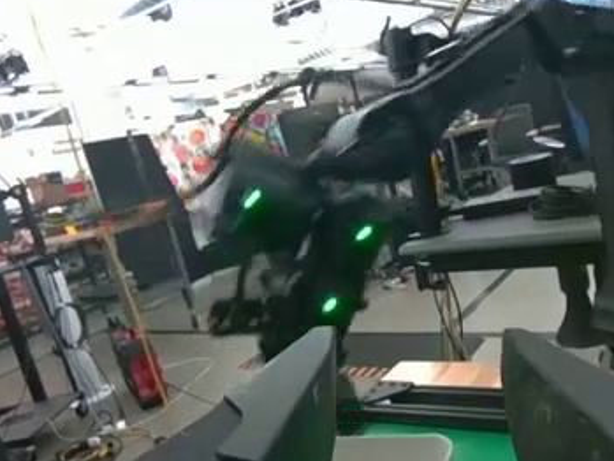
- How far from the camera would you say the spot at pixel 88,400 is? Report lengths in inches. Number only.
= 133.9
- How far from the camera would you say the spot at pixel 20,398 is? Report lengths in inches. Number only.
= 140.2
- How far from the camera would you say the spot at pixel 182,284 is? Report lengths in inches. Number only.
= 184.8
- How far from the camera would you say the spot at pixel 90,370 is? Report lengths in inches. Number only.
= 138.2
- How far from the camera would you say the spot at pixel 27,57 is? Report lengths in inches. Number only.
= 189.0
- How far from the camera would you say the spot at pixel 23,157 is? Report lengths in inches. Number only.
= 192.9
